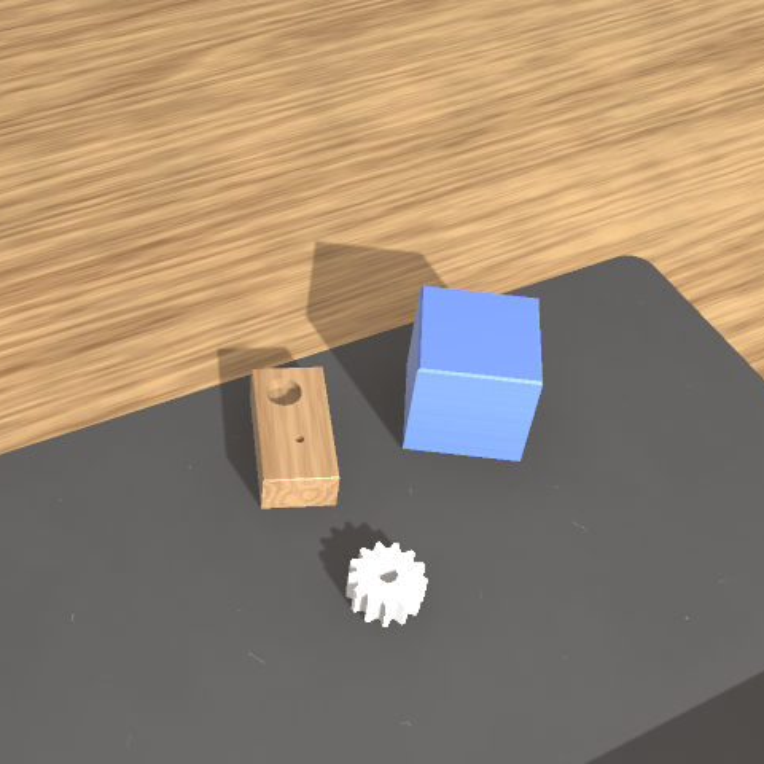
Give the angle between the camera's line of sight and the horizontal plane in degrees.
~47°
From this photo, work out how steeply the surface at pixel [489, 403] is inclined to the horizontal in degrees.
~90°
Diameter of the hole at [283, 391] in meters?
~0.017m
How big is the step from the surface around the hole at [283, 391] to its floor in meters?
~0.006m
